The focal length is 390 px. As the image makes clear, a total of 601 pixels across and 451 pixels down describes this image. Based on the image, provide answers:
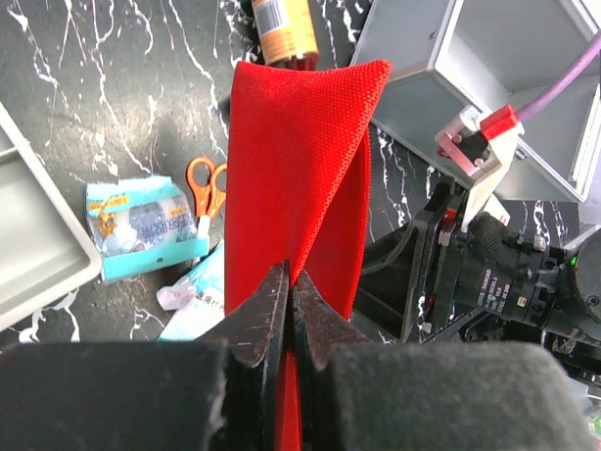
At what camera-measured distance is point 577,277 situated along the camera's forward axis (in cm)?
18.1

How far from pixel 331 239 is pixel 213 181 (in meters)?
0.15

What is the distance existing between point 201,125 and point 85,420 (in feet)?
0.97

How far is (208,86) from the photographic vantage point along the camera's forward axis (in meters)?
0.30

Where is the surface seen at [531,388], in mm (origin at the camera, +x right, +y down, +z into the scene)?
(19, 13, 31)

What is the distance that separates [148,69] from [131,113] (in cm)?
3.5

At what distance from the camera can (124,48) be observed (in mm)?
269

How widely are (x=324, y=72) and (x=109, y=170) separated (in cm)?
20.3

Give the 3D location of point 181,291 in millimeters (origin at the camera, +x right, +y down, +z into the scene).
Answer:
(-93, 52, 298)

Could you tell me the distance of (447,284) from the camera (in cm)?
26.0

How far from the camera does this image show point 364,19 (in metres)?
0.38

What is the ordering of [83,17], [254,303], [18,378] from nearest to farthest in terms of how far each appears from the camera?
[18,378]
[254,303]
[83,17]

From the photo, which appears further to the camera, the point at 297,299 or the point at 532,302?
the point at 532,302

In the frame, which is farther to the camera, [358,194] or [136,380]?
[358,194]

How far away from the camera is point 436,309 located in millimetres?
271

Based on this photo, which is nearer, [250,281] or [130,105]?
[250,281]

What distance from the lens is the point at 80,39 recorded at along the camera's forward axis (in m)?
0.25

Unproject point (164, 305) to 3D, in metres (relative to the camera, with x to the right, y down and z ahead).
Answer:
(-0.105, 0.062, 0.295)

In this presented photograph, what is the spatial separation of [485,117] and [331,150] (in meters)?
0.16

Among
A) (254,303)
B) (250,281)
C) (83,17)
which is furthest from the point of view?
(83,17)

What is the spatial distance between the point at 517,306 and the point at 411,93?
6.98 inches

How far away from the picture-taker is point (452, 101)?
11.76 inches

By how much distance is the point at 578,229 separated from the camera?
648 millimetres
